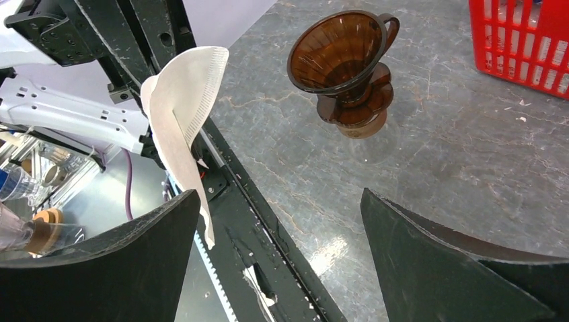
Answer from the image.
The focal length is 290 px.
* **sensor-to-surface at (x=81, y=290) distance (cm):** 6.2
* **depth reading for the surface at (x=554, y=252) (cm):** 31.6
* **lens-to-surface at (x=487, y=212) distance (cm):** 35.8
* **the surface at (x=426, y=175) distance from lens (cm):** 40.7
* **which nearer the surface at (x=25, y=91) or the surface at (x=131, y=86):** surface at (x=131, y=86)
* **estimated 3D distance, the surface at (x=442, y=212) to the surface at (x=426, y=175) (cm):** 5.5
